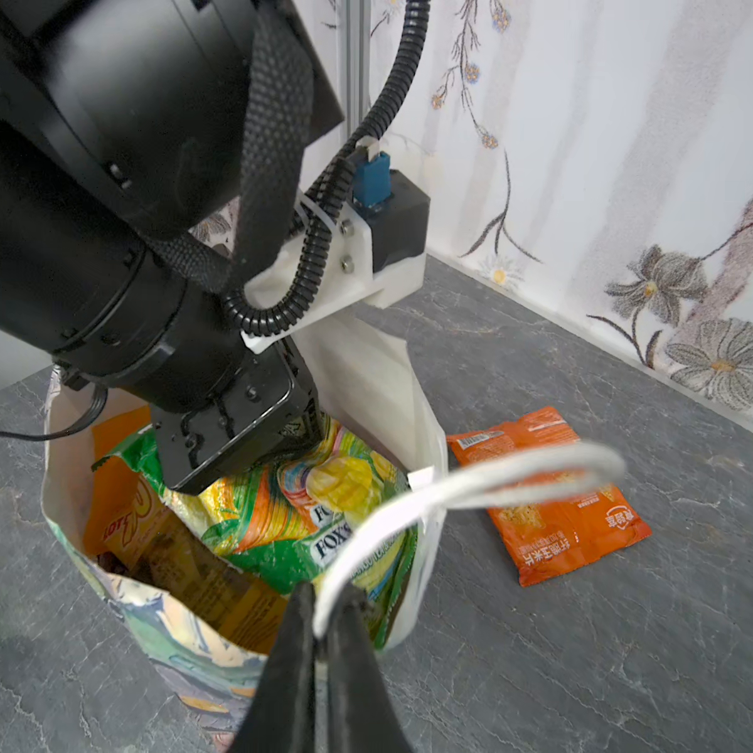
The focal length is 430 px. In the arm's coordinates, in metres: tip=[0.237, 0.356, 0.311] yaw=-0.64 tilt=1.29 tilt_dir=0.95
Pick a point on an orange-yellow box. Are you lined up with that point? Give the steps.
Orange-yellow box: at (157, 554)
Spot straight below the gripper: (314, 604)
Offset right in the picture ≈ -0.081 m
Offset up in the picture ≈ 0.055 m
Picture right, in the arm's axes = (cos(yaw), sin(yaw)) = (cos(-0.64), sin(-0.64)) = (0.802, -0.597)
Picture up, in the arm's axes = (-sin(yaw), cos(yaw)) = (0.597, 0.802)
Move = offset right × picture right + offset up × picture up = -0.081 × (0.802, -0.597) + 0.055 × (0.597, 0.802) = (-0.032, 0.092) m
Target = tip + move = (0.237, 0.356) + (-0.032, 0.092) = (0.205, 0.448) m
Length of the move = √((-0.032)² + 0.092²) = 0.097 m
Lined up (within 0.02 m)? 0.097 ≥ 0.02, so no
